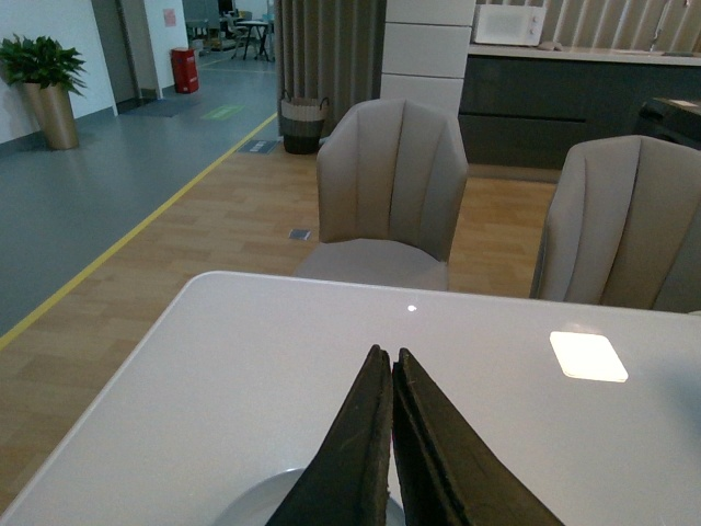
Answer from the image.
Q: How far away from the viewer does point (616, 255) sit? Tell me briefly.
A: The distance between the lens and point (616, 255) is 40 inches.
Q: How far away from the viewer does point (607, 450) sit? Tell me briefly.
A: The distance between the lens and point (607, 450) is 19 inches.
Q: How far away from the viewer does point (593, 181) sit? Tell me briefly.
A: The distance between the lens and point (593, 181) is 37 inches.
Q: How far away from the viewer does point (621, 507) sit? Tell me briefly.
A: The distance between the lens and point (621, 507) is 17 inches.
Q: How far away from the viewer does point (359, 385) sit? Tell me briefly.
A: The distance between the lens and point (359, 385) is 3 inches.
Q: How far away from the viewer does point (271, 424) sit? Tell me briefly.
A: The distance between the lens and point (271, 424) is 20 inches.
